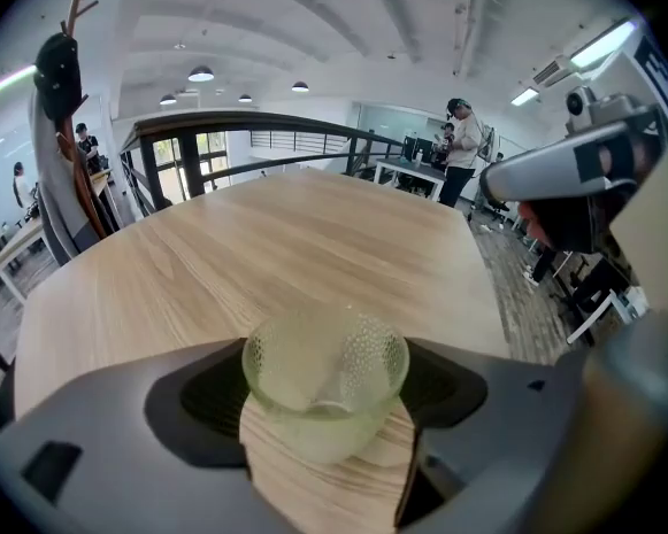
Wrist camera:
Looking from the camera, how much further away is pixel 476,209 than pixel 438,250, in feet? -> 13.5ft.
Looking from the camera, how much further away is pixel 300,99 than pixel 425,273, in feet? -> 13.3ft.
Looking from the camera, how much further away is pixel 266,101 than pixel 353,147, in feet? -> 10.3ft.
How far is pixel 407,308 from where the picture was taken, in feet? -> 0.7ft.
Could you tell me how far apart pixel 266,101 and pixel 353,147 really are, in feet? -> 21.2ft.
